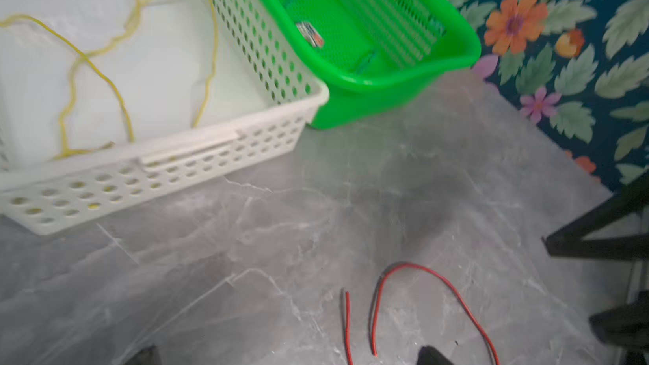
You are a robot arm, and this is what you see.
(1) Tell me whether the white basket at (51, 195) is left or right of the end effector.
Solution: left
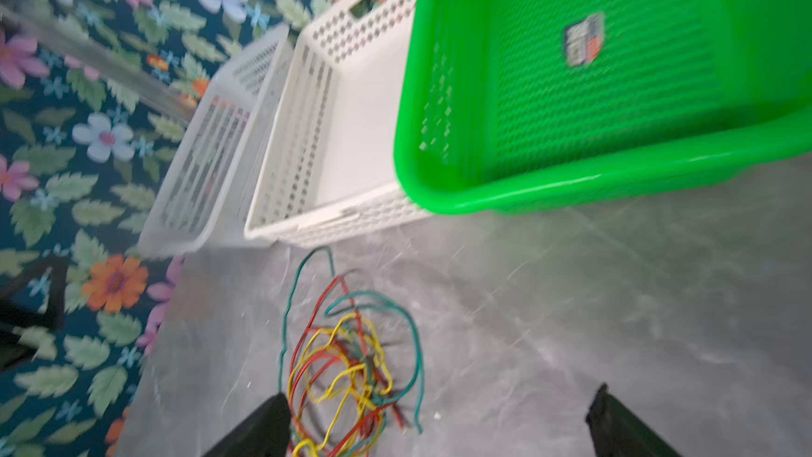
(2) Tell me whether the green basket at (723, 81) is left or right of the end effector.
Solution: right
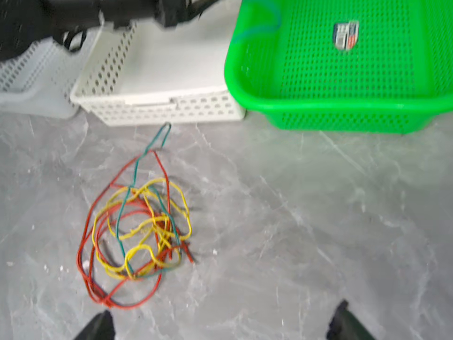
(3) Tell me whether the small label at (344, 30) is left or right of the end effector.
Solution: right
